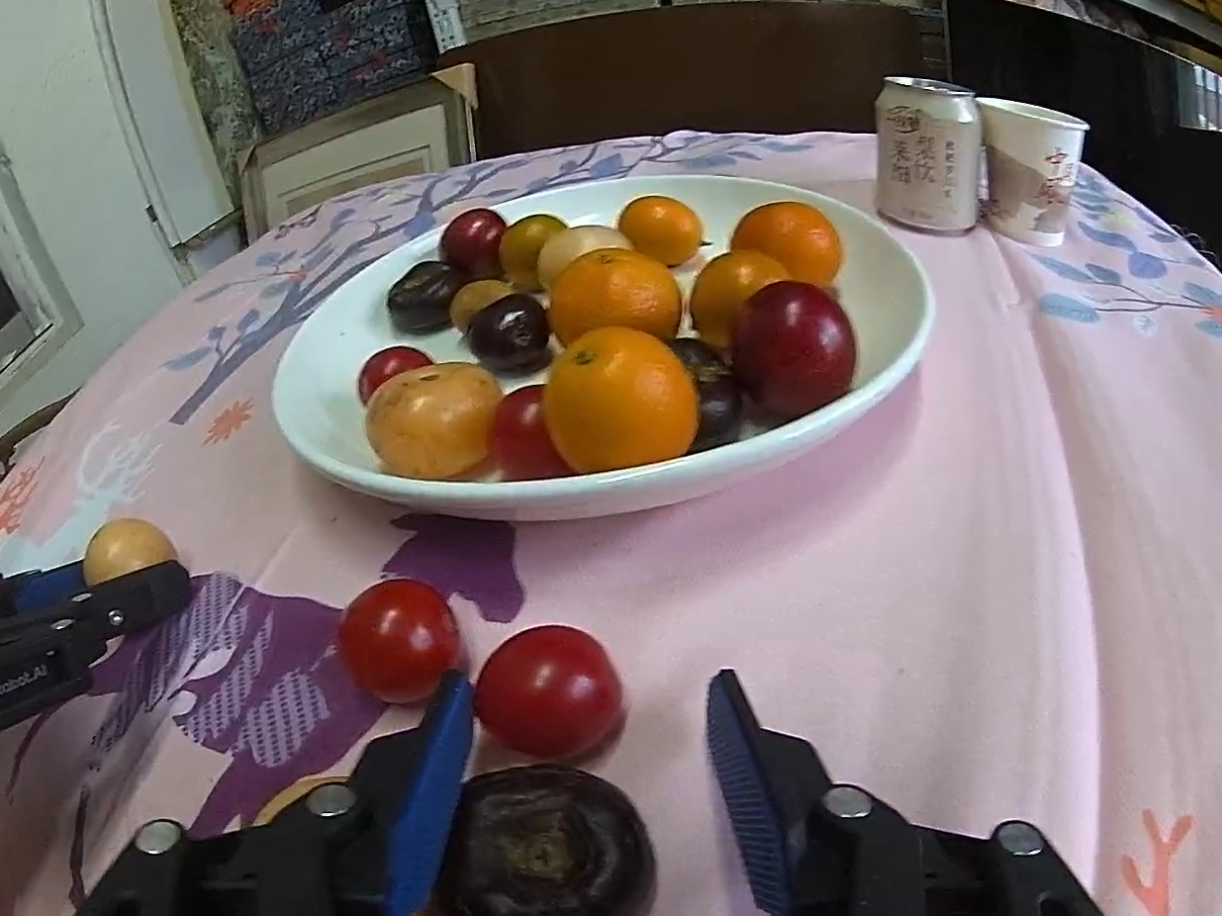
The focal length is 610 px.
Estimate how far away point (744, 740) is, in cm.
9.0
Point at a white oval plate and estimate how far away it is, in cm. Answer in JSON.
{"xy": [888, 301], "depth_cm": 19.4}
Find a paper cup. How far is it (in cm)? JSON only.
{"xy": [1031, 144], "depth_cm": 22.0}
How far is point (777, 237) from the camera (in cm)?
20.2
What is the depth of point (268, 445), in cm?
24.4
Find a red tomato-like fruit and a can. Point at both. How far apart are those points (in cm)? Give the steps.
Red tomato-like fruit: pixel (547, 693), depth ~ 11.9 cm
Can: pixel (926, 184), depth ~ 26.4 cm
Offset across the image ~ 30.1 cm
Depth offset = 26.4 - 11.9 = 14.5 cm
Total distance = sqrt(offset across the image**2 + depth offset**2) = sqrt(30.1**2 + 14.5**2) = 33.4 cm
